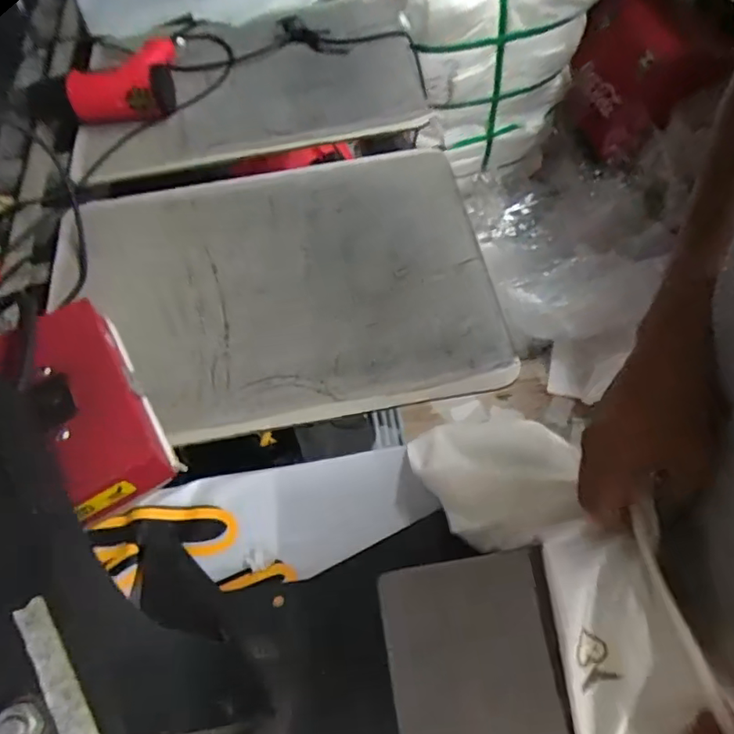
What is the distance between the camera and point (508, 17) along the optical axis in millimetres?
1346

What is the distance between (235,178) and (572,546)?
64.7cm

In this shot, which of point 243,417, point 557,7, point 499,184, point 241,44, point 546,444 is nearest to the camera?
point 546,444

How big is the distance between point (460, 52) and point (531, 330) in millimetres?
713

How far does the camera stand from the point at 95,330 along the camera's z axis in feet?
1.443

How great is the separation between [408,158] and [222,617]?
64.2 centimetres

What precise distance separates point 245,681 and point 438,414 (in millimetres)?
315

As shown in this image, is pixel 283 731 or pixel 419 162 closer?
pixel 283 731

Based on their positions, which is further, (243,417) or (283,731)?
(243,417)

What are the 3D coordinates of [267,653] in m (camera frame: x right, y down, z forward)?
(-0.083, 0.239, 0.463)

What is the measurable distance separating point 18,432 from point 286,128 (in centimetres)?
68.2

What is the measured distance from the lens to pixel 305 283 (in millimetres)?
708

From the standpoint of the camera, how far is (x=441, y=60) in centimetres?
136.3

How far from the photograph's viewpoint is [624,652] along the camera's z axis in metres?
0.363

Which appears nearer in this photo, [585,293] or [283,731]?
[283,731]

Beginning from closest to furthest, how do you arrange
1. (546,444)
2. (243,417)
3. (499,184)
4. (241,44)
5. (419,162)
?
(546,444), (243,417), (419,162), (241,44), (499,184)

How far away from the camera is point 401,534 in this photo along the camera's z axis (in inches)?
20.27

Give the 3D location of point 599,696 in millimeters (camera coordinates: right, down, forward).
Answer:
(149, 211, 355)

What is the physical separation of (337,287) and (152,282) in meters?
0.233

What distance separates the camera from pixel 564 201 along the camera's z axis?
169.8 cm

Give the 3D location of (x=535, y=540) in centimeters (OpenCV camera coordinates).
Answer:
(12.6, 13.0, 41.5)

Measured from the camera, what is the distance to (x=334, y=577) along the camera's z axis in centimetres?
49.8

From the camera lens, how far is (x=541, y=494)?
461 mm
